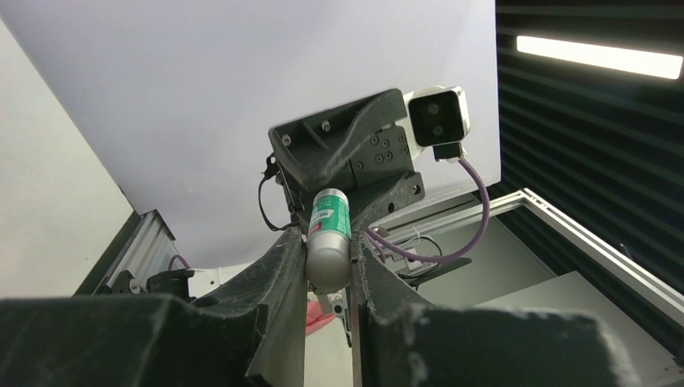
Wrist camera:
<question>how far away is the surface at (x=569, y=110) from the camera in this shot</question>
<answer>Looks like 250.3 cm.</answer>
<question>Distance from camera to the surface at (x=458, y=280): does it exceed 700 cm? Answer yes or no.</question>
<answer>No</answer>
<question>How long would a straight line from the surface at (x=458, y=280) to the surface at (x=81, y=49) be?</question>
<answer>Roughly 326.5 cm.</answer>
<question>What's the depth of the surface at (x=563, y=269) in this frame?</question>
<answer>It's about 303.6 cm away.</answer>
